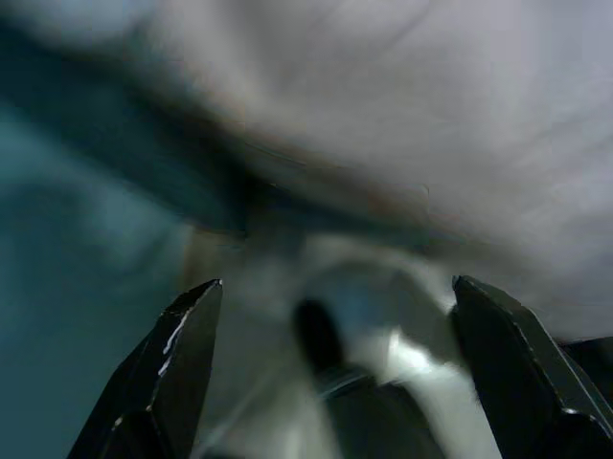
Checking: how far is pixel (168, 319) from my camera right now, in inches? Return JSON.
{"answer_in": 3.3}

How far away from the viewer does pixel (545, 371) sit, in inches? Return JSON.
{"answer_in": 2.8}

If I drew a straight line from pixel (545, 371) to pixel (510, 368), how long would it be, in inches? Return JSON.
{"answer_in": 0.4}

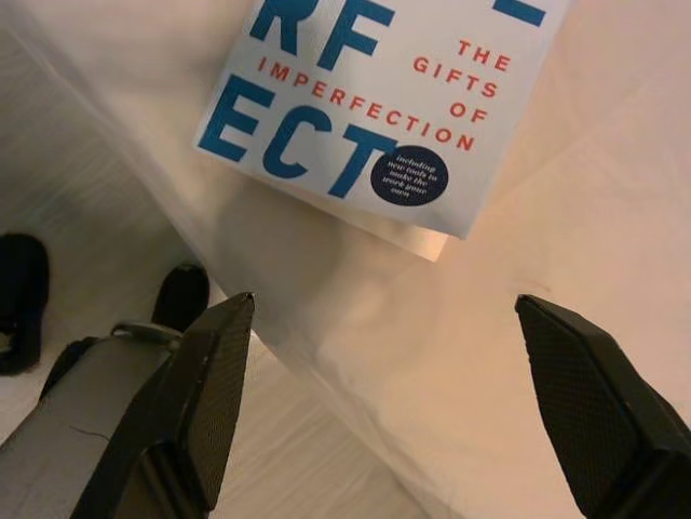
Checking: how far is pixel (460, 320) from my camera right now, in inches? Return JSON.
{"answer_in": 8.5}

How far away from the viewer does pixel (677, 278) sit, in inches? Return JSON.
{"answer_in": 9.3}

If I drew a straight line from pixel (91, 89) to pixel (449, 182), how long would it be, in inches? Return JSON.
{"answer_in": 6.6}

